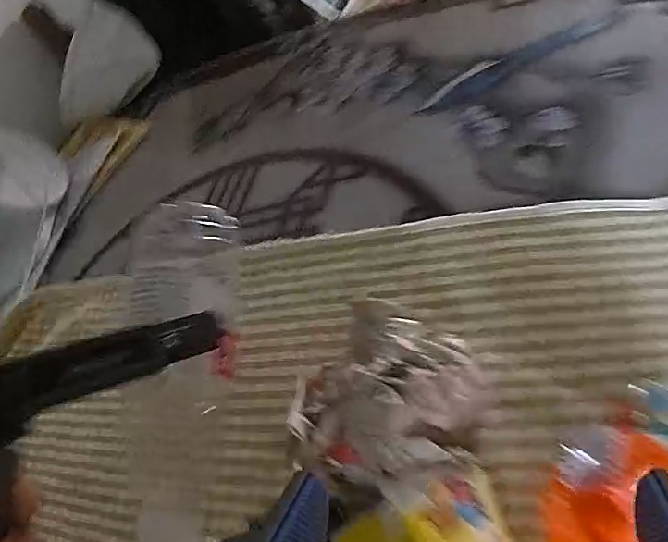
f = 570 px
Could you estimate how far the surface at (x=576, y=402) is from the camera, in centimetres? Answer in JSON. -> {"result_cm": 22.9}
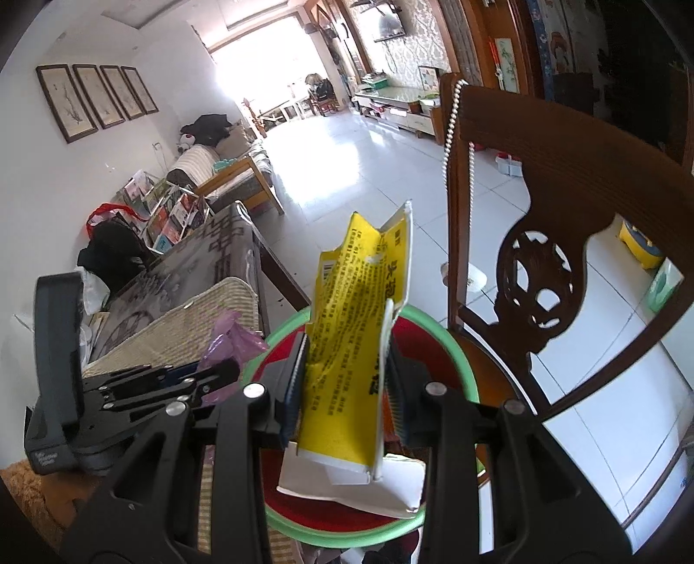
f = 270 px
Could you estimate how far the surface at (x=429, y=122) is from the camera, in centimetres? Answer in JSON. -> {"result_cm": 202.9}
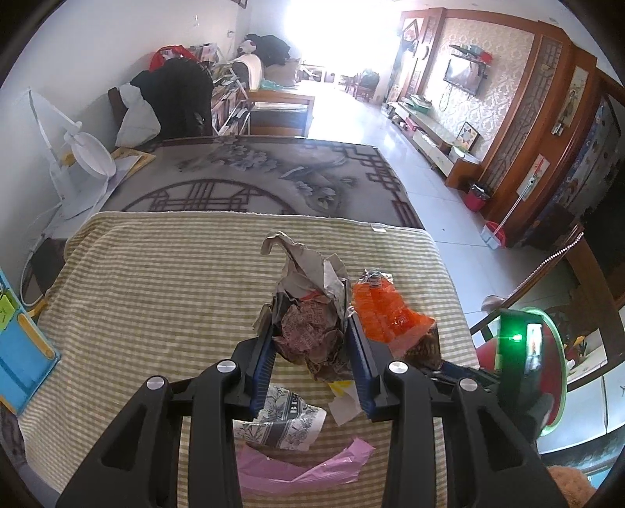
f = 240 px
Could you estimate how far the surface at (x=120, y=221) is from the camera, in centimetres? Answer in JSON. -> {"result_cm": 34.7}
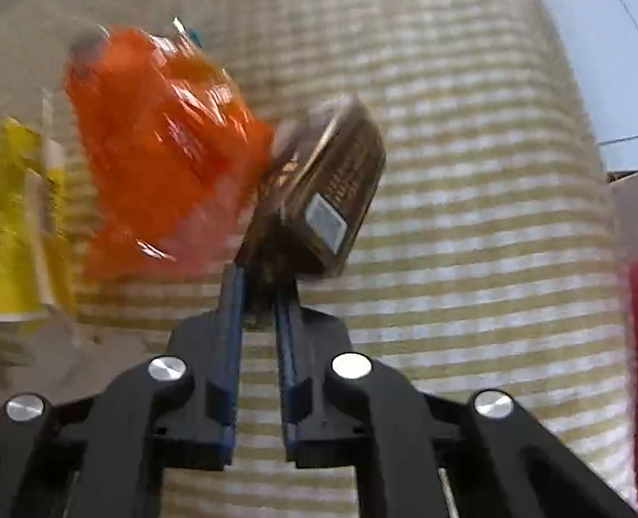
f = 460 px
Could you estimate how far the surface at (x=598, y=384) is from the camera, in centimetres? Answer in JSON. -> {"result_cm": 14.4}
